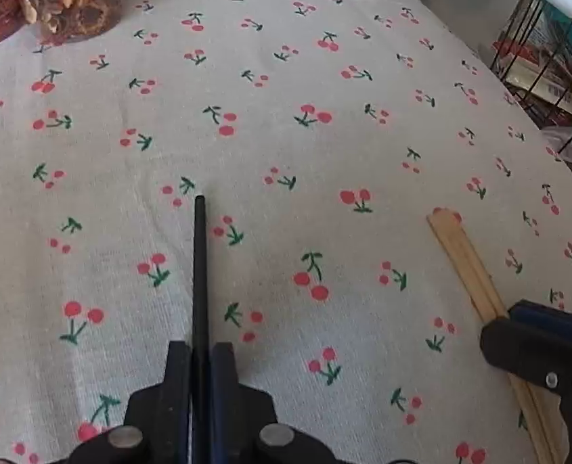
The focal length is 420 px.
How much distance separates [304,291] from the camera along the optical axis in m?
0.142

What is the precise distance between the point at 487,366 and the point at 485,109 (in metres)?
0.148

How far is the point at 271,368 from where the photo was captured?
0.416 feet

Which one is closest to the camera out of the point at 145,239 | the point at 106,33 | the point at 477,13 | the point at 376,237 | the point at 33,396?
the point at 33,396

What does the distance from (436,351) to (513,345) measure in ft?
0.097

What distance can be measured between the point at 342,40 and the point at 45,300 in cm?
20.1

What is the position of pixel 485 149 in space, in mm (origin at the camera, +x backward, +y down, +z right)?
(-201, -43, 108)

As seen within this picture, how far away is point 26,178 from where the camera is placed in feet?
0.454

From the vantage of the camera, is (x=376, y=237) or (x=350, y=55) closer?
(x=376, y=237)

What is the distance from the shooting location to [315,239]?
0.503 feet

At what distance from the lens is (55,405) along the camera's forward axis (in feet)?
0.343

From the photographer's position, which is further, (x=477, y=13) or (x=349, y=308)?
(x=477, y=13)

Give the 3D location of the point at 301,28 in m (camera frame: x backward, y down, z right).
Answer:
(-0.218, -0.115, 0.013)

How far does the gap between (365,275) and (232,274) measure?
49mm

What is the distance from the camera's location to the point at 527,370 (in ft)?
0.397

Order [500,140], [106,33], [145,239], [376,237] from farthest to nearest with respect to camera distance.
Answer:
[500,140] → [106,33] → [376,237] → [145,239]

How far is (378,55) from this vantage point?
0.724ft

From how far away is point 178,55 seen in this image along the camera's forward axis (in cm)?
18.8

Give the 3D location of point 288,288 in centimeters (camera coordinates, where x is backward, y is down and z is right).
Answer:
(-14.1, 1.9, 0.1)

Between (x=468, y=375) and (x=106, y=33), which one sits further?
(x=106, y=33)

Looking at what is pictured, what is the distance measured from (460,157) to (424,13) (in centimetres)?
14.2

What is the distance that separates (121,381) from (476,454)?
5.00 inches

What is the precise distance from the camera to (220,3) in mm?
218
